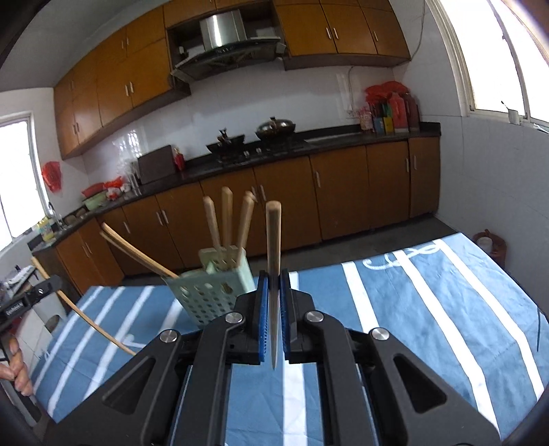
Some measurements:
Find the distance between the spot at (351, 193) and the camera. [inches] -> 57.1 inches
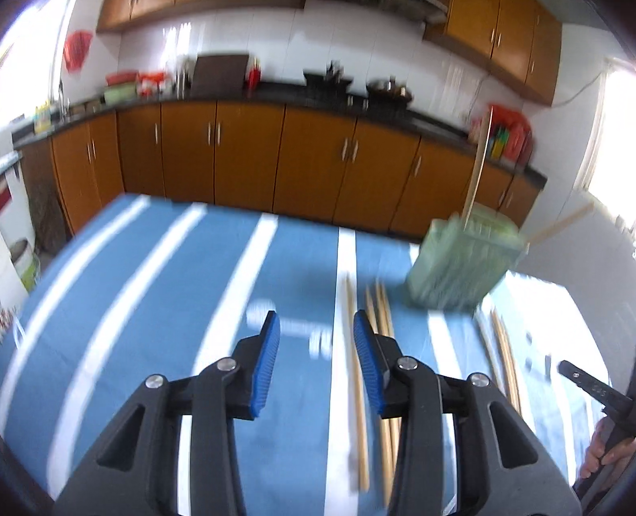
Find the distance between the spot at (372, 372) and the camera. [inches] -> 3.2 inches
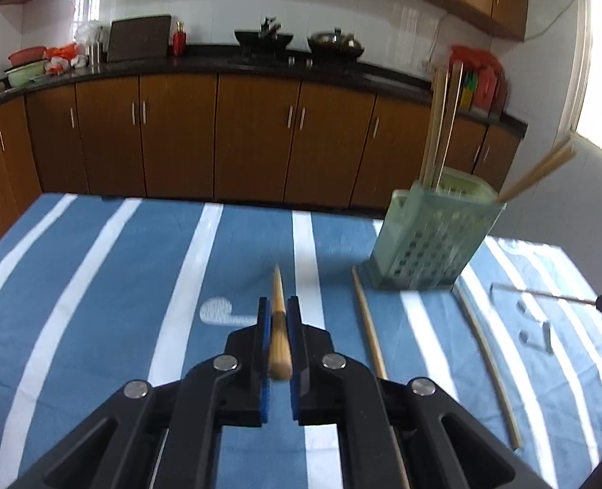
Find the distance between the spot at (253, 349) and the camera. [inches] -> 3.3 inches
